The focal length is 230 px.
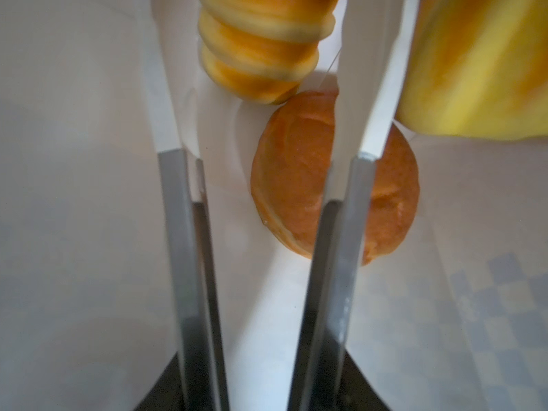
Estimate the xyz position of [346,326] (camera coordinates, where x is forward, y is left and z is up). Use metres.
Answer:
(0.074, -0.022, -0.035)

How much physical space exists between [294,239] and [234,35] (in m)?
0.101

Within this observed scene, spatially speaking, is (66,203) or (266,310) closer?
(66,203)

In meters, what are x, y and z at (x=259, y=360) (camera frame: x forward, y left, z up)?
(0.170, 0.011, -0.106)

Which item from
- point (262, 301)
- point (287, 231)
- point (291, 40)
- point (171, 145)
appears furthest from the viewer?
point (262, 301)

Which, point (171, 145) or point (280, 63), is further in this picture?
point (280, 63)

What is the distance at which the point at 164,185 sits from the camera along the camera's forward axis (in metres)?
0.062

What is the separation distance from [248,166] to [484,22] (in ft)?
0.375

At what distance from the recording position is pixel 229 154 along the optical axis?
0.478 feet

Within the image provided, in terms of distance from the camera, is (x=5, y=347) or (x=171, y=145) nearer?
(x=171, y=145)

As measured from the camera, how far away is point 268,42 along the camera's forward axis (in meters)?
0.109

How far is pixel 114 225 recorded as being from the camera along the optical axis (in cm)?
13.1

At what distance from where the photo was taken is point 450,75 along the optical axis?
8.1 cm

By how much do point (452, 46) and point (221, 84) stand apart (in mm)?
98

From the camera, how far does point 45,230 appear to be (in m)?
0.119

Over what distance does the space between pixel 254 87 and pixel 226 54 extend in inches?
0.79

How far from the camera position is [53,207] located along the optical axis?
0.393ft

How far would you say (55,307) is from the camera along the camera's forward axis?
4.93 inches

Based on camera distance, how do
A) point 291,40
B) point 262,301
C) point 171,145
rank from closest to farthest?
point 171,145
point 291,40
point 262,301

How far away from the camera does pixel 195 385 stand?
6.6 cm

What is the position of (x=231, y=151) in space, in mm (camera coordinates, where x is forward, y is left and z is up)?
(146, 28, 32)

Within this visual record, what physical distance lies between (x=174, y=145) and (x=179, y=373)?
0.064 metres
